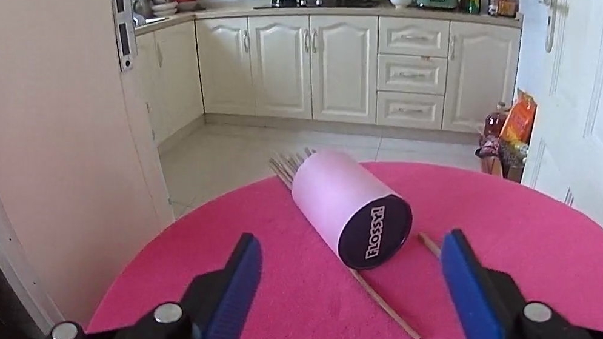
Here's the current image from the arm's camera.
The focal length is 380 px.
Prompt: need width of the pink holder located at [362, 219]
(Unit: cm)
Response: It measures about 7.1 cm.

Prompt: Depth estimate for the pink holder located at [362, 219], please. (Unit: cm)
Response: Roughly 30.5 cm from the viewpoint.

